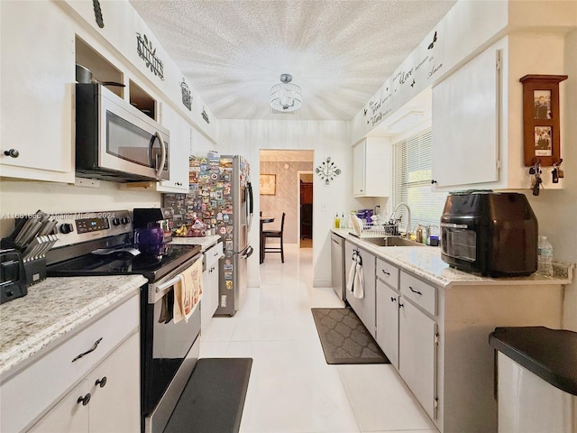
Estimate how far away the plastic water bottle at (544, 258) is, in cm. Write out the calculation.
Opposite edges: (545, 236), (545, 275)
Actual span ≈ 21.3 cm
Span in pixels = 275 − 236 = 39 px
Focal length ≈ 260 px
Distance = focal length × actual span ÷ span in pixels = 260 × 21.3 ÷ 39 = 142.0 cm
